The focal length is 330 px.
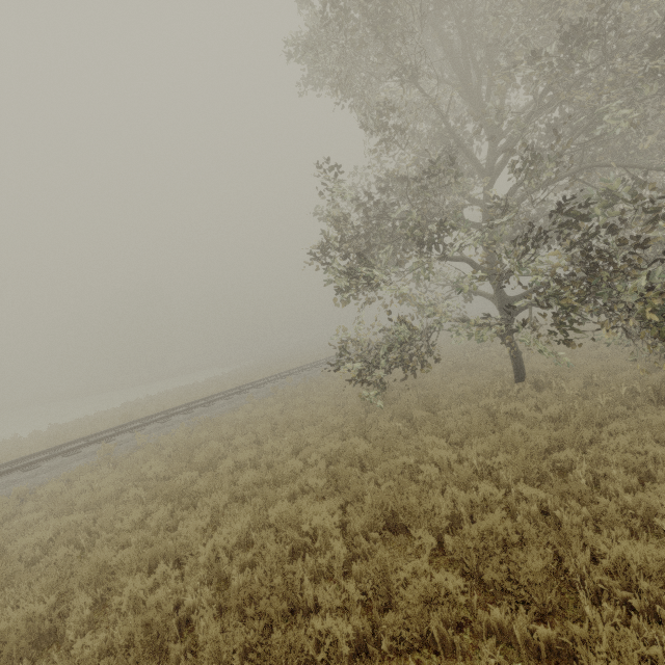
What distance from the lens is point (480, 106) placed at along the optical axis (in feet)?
36.8

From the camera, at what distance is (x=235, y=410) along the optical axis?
17.0 metres

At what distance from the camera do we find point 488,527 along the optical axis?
188 inches

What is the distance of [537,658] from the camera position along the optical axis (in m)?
3.47

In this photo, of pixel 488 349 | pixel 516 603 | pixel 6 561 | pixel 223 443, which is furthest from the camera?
pixel 488 349

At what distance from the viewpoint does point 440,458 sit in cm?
730

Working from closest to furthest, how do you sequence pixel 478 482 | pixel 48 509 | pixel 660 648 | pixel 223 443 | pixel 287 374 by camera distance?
1. pixel 660 648
2. pixel 478 482
3. pixel 48 509
4. pixel 223 443
5. pixel 287 374

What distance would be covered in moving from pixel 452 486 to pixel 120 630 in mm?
5670

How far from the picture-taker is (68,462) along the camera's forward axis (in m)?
12.3

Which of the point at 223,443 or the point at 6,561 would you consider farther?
the point at 223,443

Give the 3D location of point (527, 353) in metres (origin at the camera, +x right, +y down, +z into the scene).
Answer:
(9.66, 1.06, 16.48)

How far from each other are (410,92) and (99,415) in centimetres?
2620

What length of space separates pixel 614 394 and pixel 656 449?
3383 millimetres

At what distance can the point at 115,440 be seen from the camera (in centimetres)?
1399

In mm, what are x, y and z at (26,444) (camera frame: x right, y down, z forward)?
(-16623, 6068, 18062)

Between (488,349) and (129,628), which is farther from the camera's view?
(488,349)

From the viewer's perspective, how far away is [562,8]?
26.2 ft

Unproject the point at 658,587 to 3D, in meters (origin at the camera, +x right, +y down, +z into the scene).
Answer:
(3.52, 2.75, 3.59)

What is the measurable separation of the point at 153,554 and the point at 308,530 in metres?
2.75

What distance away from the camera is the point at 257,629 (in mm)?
3873

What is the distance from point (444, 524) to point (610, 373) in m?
9.51

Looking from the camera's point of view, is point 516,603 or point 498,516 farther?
point 498,516
